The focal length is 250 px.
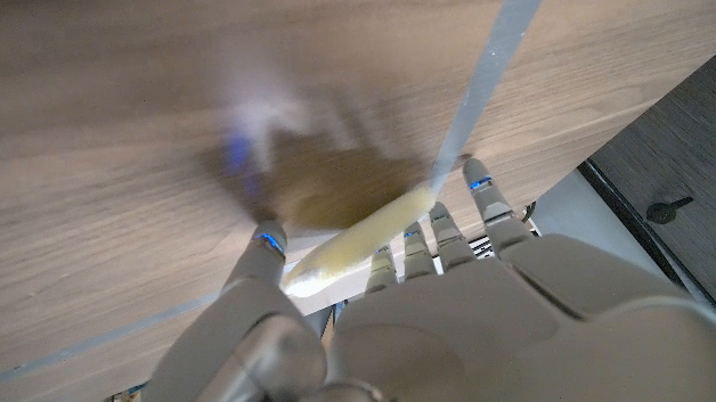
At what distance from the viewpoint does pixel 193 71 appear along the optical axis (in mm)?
73

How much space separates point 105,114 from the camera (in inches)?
2.89

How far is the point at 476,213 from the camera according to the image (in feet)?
1.00

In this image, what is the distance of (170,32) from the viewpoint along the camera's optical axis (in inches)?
2.53

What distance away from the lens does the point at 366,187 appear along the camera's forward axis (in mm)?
161

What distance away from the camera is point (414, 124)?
0.13 metres

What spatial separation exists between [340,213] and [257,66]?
0.11 metres

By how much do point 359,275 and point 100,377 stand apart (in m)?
0.32

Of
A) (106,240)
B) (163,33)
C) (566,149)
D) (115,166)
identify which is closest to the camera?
(163,33)

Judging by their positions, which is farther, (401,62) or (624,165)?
(624,165)

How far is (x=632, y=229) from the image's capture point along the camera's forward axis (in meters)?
1.25

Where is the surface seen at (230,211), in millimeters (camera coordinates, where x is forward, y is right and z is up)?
(130, -65, -5)

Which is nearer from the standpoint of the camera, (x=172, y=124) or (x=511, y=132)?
(x=172, y=124)

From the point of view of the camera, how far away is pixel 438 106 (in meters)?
0.12

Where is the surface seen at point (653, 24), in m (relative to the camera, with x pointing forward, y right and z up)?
(0.132, 0.151, 0.082)

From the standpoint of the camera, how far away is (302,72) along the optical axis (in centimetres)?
8.5

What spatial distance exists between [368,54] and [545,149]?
0.672 ft

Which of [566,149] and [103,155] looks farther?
[566,149]

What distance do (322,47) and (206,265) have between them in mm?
151

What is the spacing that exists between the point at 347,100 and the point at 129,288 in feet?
0.56

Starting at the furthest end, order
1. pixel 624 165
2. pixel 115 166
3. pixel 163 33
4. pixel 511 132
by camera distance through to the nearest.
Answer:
pixel 624 165 > pixel 511 132 > pixel 115 166 > pixel 163 33

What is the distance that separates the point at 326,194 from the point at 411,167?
5.6cm

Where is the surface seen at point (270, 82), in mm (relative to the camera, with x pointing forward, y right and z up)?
(84, -28, 35)
